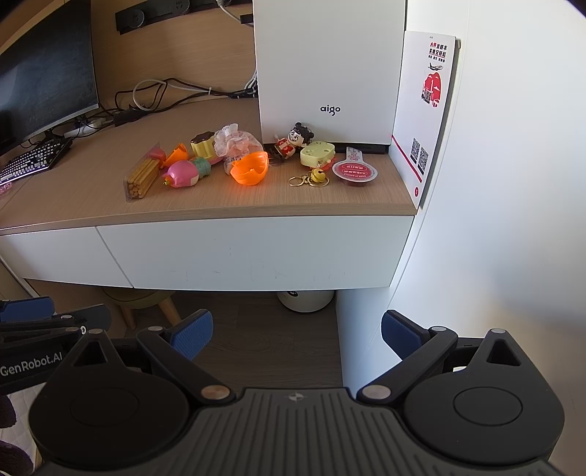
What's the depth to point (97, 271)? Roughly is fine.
~46 cm
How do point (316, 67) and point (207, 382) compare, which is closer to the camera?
point (207, 382)
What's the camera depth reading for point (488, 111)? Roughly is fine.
~18 cm
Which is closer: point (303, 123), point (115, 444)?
point (115, 444)
